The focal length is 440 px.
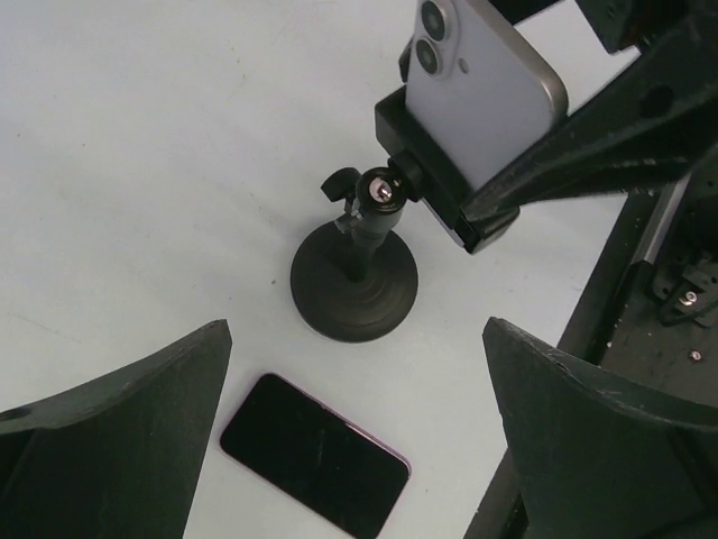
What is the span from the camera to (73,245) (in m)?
0.374

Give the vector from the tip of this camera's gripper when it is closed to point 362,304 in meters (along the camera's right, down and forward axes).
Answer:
(0.002, 0.010, 0.229)

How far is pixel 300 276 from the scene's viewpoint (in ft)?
1.241

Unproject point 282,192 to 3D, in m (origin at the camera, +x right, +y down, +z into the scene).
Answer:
(-0.076, -0.075, 0.411)

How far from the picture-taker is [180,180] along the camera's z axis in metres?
0.402

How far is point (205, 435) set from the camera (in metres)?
0.128

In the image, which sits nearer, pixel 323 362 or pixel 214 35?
pixel 323 362

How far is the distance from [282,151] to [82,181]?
0.593ft

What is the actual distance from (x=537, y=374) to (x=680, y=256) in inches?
16.78

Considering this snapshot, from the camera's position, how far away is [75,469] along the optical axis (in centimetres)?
7.0

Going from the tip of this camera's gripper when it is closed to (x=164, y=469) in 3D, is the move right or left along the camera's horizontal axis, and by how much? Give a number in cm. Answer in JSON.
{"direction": "left", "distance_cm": 4.4}

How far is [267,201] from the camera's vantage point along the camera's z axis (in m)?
0.407

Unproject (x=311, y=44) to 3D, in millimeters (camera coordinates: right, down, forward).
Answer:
(-54, -241, 460)

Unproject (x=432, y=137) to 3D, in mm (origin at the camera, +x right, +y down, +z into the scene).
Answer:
(32, -62, 200)

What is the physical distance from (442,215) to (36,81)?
1.407 ft

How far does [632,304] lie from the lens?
418 millimetres

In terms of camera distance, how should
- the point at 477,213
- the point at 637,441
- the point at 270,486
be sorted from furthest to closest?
the point at 270,486
the point at 477,213
the point at 637,441

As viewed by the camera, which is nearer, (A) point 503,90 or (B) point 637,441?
(B) point 637,441

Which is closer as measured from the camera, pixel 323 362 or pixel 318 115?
pixel 323 362

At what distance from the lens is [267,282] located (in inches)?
15.19

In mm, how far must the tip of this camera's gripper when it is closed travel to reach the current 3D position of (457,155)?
91

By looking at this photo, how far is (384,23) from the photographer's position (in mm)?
479

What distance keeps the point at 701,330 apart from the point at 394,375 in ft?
0.988

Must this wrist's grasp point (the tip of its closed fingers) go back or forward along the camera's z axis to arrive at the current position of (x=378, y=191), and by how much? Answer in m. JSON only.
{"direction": "forward", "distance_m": 0.075}

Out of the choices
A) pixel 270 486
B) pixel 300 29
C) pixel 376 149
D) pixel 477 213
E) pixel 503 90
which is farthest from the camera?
pixel 300 29

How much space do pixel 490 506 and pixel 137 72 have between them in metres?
0.514

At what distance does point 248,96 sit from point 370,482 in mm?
373
